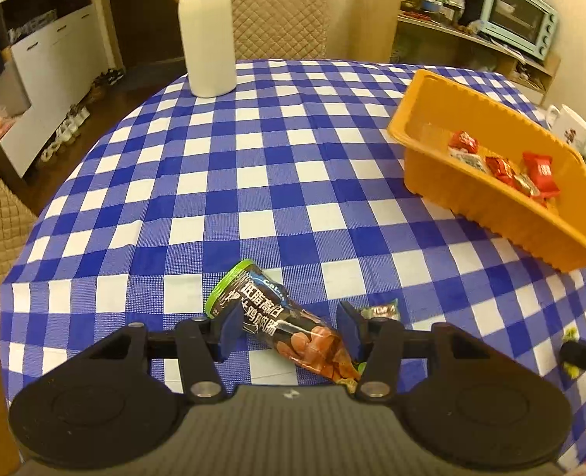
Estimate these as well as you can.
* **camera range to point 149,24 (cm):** 192.5
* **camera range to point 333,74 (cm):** 40.6
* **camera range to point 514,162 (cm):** 30.2
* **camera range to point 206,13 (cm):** 25.7
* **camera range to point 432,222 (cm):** 23.3
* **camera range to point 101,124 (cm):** 166.1
